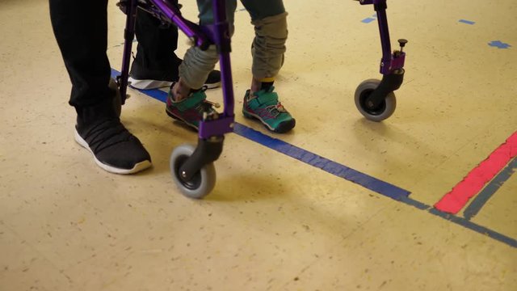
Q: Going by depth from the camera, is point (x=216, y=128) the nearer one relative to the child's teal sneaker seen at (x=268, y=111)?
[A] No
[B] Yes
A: B
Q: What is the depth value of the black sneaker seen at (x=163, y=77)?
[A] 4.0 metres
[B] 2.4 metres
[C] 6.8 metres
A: B
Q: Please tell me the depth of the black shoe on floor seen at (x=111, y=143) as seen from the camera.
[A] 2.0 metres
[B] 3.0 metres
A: A
